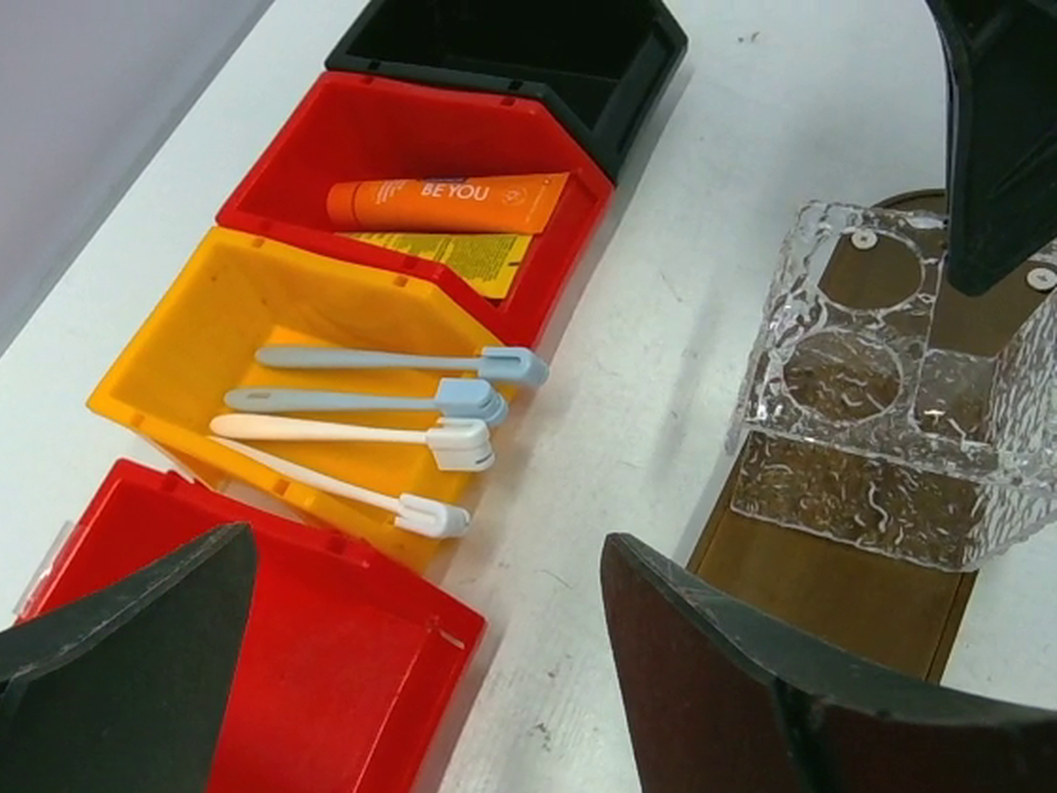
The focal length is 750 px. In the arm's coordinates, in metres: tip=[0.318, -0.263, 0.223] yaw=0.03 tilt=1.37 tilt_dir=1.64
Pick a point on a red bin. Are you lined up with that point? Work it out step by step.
Red bin: pixel (418, 134)
Going straight down, the gripper lands at: (545, 711)
Offset right in the image: about -0.052 m
Offset up in the image: about 0.313 m
Image right, in the arm's axes = (cos(yaw), sin(yaw)) = (cos(0.03), sin(0.03)) = (1.000, 0.030)
Image up, in the arm's axes = (-sin(yaw), cos(yaw)) = (-0.030, 1.000)
Move = offset right * image right + offset up * image up = -0.052 * (1.000, 0.030) + 0.313 * (-0.030, 1.000) = (-0.061, 0.311) m
Goal = tip + move = (0.318, -0.263) + (-0.061, 0.311) = (0.257, 0.048) m
Length of the move = sqrt((-0.061)^2 + 0.311^2) = 0.317 m
Lined up (within 0.02 m)? 0.317 >= 0.02, so no
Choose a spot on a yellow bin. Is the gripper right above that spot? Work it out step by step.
Yellow bin: pixel (180, 361)
Going straight down, the gripper lands at: (545, 711)
Offset right in the image: about -0.179 m
Offset up in the image: about 0.173 m
Image right, in the arm's axes = (cos(yaw), sin(yaw)) = (cos(0.03), sin(0.03)) = (1.000, 0.030)
Image up, in the arm's axes = (-sin(yaw), cos(yaw)) = (-0.030, 1.000)
Move = offset right * image right + offset up * image up = -0.179 * (1.000, 0.030) + 0.173 * (-0.030, 1.000) = (-0.184, 0.168) m
Goal = tip + move = (0.318, -0.263) + (-0.184, 0.168) = (0.134, -0.095) m
Length of the move = sqrt((-0.184)^2 + 0.168^2) = 0.249 m
Lined up (within 0.02 m)? 0.249 >= 0.02, so no
